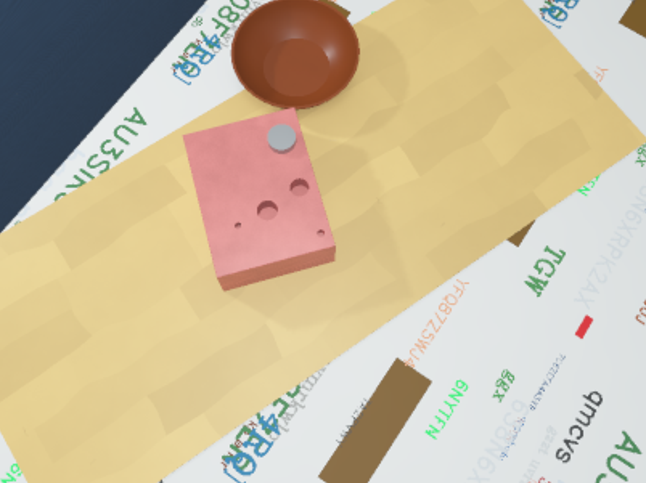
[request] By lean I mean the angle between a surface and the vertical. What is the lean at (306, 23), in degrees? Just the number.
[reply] 46
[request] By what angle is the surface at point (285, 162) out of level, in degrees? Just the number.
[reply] 1
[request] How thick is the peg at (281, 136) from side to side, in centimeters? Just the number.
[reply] 2.7
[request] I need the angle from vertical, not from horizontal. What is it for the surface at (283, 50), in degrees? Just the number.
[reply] 89
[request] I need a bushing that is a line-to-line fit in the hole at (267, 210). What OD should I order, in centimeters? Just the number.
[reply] 2.0
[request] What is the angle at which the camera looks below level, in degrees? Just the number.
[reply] 73
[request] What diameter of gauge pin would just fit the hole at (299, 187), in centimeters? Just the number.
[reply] 1.8
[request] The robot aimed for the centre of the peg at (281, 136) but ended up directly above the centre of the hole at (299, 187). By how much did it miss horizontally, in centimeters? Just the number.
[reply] 5.1
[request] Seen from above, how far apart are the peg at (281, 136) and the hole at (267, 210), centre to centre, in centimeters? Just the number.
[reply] 7.2
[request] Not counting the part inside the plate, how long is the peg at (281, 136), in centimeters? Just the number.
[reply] 1.0
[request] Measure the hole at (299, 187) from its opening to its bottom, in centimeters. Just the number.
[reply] 1.8
